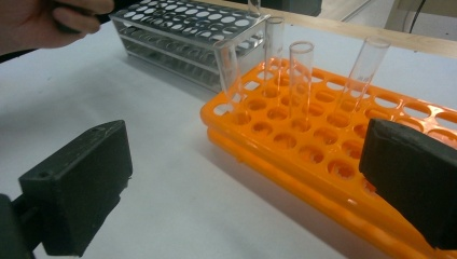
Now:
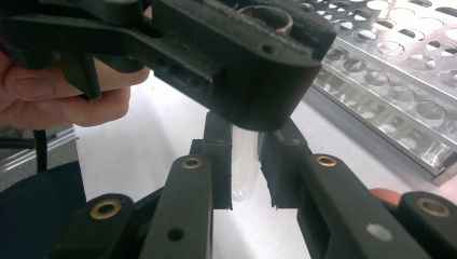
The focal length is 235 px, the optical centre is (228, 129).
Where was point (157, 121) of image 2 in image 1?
[44, 110]
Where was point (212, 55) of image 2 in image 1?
moved
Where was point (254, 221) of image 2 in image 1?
hidden
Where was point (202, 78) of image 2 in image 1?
moved
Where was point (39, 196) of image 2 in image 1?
out of view
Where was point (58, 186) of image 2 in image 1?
out of view
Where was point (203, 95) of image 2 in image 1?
moved
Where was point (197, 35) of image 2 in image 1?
moved
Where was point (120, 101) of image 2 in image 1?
out of view
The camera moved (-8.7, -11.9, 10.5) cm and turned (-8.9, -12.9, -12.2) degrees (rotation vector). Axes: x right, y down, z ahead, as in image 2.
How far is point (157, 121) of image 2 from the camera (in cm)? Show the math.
Same point in image 1: (44, 110)
Lens distortion: small
Without the rotation = (44, 110) rotated by (8.9, 12.9, 12.2) degrees = (123, 48)
Disparity in y = 48 - 121 = -73 px
Pixels from centre = 48 - 129 = -81 px
Depth = (focal length · move down - pixels from centre · move ahead) / disparity = (235 · (-11.9) - (-81) · 10.5) / (-73) = (-2796.5 - (-850.5)) / (-73) = -1946 / (-73) = 26.7 cm
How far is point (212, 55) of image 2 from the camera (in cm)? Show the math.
Same point in image 1: it moved, so can't triangulate
Estimated depth ≈ 5.6 cm
